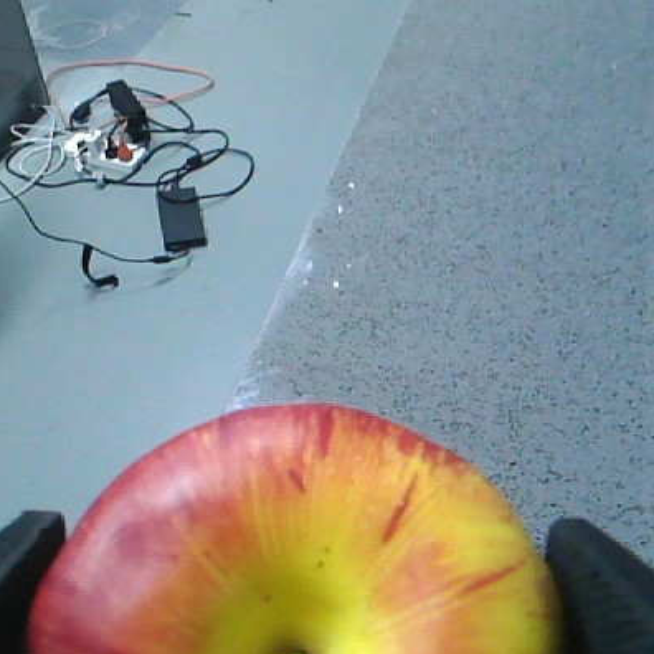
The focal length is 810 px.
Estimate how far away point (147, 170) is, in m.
2.151
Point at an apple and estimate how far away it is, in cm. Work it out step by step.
Position in the image: (303, 603)
Opposite edges: (35, 598), (555, 598)
Span in pixels = 555 - 35 = 520 px
True span: about 6.5 cm
Depth = focal length * true span / span in pixels = 810 * 6.5 / 520 = 10.1 cm
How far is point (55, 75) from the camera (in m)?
2.492
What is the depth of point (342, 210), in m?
0.651
